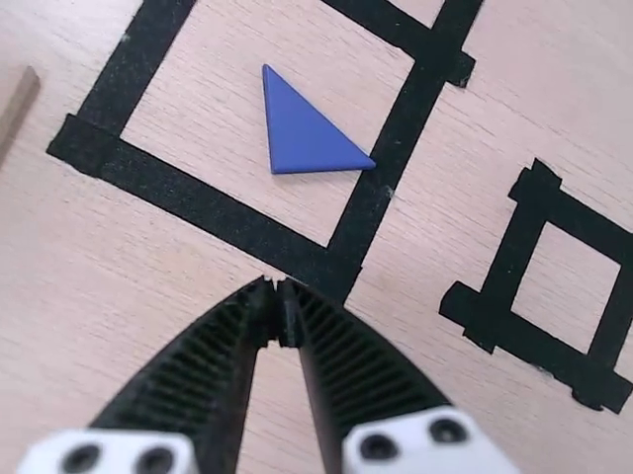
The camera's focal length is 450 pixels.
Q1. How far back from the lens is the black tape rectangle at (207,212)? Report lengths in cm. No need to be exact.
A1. 19 centimetres

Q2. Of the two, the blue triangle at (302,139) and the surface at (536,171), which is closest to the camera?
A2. The blue triangle at (302,139)

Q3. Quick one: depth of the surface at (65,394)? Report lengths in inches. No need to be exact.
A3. 7 inches

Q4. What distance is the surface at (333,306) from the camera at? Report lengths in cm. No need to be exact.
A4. 12 centimetres

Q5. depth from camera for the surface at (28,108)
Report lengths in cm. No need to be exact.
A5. 18 centimetres

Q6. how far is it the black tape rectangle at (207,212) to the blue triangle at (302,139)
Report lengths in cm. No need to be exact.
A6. 5 centimetres

